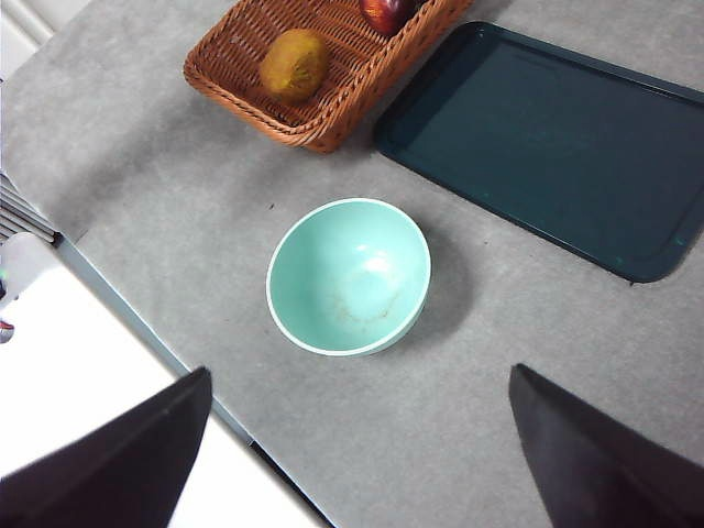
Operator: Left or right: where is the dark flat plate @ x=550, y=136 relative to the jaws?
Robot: right
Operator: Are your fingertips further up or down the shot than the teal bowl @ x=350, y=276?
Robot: down
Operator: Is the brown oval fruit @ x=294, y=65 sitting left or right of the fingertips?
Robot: left
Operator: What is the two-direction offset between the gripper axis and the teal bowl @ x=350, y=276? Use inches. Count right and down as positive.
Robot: (-0.3, 3.3)
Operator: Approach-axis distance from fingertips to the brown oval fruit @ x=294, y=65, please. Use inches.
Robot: 14.9
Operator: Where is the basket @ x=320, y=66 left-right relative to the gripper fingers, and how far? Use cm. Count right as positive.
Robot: -3.7
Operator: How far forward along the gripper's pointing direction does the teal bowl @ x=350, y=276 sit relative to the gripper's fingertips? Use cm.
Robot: 26.4
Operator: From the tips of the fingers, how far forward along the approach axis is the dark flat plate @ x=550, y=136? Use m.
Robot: 0.307
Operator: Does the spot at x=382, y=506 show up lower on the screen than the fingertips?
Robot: yes
